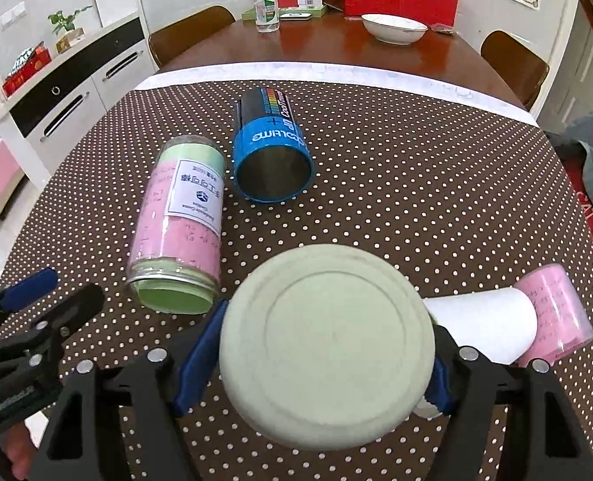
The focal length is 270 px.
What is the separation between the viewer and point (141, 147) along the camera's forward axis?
31.7 centimetres

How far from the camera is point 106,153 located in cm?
32.2

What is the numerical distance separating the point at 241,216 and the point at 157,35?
75.6 cm

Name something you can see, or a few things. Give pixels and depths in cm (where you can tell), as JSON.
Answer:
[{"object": "pale green cup", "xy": [327, 346], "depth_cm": 7.8}, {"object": "white paper cup", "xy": [483, 324], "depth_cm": 11.2}, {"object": "pink cup", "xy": [552, 306]}, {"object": "brown dotted tablecloth", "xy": [421, 178], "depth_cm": 24.8}]

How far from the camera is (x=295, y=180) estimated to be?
231mm

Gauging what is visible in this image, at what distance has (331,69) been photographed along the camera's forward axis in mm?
395

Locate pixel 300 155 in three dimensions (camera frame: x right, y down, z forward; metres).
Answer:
(0.003, -0.068, 0.209)

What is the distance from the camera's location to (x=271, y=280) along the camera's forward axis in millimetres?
91

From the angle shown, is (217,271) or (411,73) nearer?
(217,271)

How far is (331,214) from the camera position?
0.23 meters

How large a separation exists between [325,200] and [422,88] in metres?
0.29

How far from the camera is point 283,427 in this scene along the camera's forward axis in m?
0.07

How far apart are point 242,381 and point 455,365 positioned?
0.07 metres

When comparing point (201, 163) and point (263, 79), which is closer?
point (201, 163)

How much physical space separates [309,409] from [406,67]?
0.55 meters

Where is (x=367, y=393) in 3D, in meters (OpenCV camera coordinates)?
(0.020, 0.045, 0.069)

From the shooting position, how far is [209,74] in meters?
0.42

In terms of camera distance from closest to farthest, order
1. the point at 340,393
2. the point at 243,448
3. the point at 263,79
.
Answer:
the point at 340,393 → the point at 243,448 → the point at 263,79
